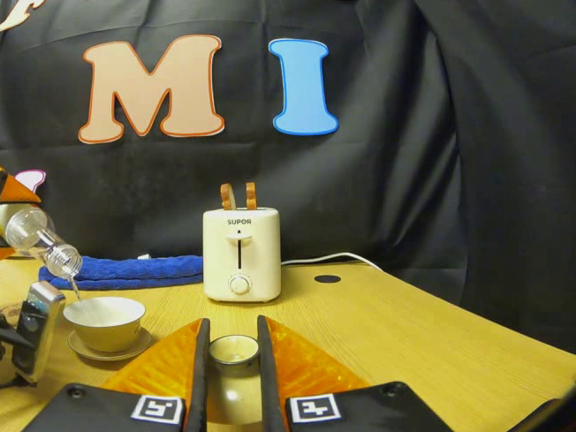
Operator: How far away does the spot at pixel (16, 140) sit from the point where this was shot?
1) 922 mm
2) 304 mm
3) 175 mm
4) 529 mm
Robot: 4
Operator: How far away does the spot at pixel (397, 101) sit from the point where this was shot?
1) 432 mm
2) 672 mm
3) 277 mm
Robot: 2
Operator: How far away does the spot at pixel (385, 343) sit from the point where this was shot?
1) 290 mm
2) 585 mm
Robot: 1
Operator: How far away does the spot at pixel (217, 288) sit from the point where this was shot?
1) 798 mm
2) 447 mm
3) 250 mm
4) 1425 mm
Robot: 2
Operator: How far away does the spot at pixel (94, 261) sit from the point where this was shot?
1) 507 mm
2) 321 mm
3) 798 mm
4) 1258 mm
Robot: 1
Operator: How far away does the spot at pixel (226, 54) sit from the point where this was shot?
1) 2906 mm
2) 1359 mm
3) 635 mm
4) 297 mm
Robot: 3
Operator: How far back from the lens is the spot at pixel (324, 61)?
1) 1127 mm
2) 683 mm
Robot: 2
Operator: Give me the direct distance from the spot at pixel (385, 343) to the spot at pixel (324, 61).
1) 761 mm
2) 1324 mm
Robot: 1
